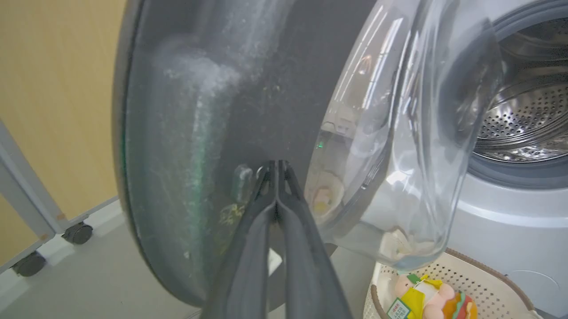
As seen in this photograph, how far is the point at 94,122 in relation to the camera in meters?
0.651

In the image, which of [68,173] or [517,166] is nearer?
[517,166]

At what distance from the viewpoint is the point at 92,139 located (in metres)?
0.666

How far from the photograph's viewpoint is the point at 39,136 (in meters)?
0.574

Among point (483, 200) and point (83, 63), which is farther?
point (83, 63)

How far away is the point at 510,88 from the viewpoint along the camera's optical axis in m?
0.372

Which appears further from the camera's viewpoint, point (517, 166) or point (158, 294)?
point (158, 294)

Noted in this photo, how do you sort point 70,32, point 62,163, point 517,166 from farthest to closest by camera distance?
1. point 62,163
2. point 70,32
3. point 517,166

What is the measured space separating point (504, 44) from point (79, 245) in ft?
3.918

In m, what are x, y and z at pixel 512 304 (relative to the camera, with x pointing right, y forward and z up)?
(0.480, 0.403, -0.314)

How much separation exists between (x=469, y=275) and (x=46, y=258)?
3.856ft

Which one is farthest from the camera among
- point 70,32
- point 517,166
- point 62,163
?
point 62,163

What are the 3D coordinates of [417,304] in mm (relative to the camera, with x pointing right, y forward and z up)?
(304, 463, -338)

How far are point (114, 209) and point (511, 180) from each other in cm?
118.1

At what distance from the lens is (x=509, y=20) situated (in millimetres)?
319

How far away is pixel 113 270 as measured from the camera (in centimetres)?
60.2

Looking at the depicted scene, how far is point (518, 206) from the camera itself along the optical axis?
42.5 centimetres

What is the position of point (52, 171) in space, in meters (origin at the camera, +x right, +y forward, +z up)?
(-0.694, 0.626, -0.055)

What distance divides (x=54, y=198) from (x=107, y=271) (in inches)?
11.96

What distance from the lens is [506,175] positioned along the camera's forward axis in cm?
41.6

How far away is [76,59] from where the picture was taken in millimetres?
557

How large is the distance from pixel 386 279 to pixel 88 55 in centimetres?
100.6
